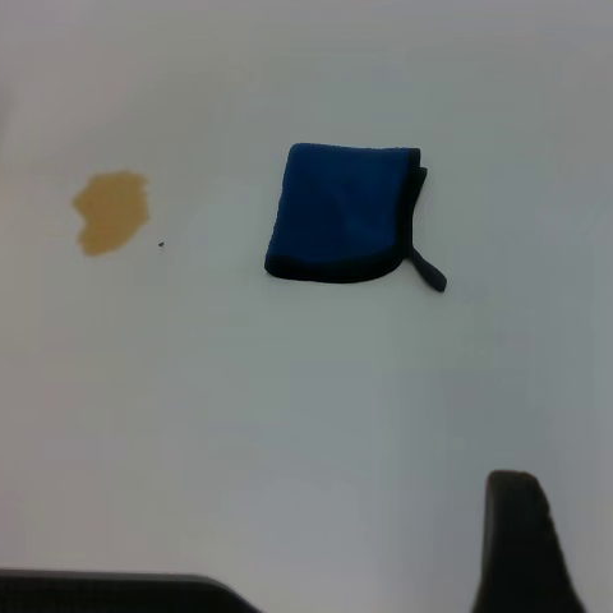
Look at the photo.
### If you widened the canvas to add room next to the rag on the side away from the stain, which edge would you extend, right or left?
right

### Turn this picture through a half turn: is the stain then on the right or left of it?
right

